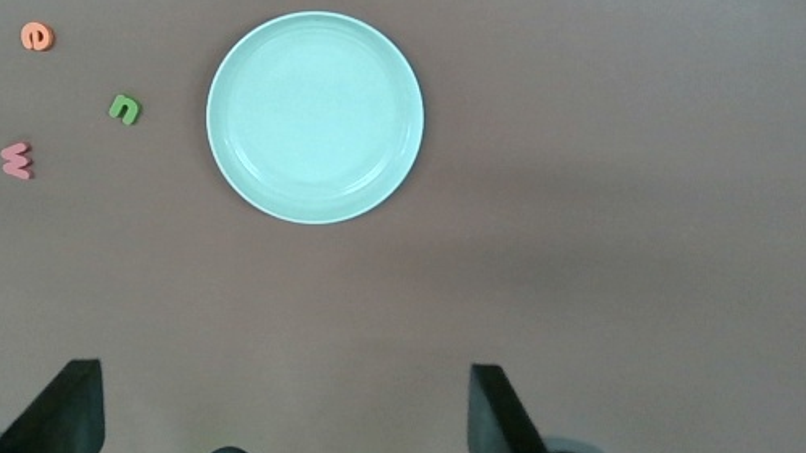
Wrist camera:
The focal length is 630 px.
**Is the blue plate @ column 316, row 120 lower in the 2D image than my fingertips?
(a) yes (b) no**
b

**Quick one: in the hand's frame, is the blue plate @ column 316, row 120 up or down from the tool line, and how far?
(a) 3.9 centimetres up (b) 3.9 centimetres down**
a

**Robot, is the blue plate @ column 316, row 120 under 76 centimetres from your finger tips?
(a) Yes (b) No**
a

